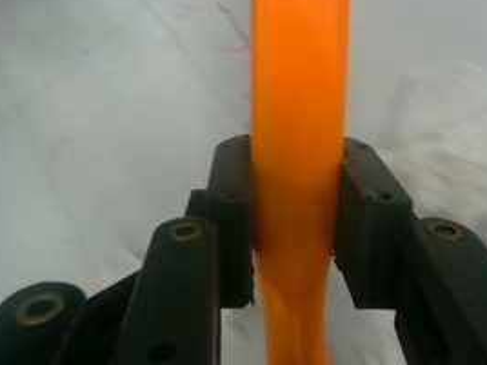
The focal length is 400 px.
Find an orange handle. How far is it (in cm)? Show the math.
Position in the image: (298, 66)
Endpoints: (251, 147), (342, 147)
Apparent size = 342 − 251 = 91 px
Actual size ≈ 2.1 cm
Depth = focal length × actual size ÷ apparent size = 400 × 2.1 ÷ 91 = 9.2 cm
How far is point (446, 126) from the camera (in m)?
0.157
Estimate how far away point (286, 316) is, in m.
0.097
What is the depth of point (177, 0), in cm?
21.3
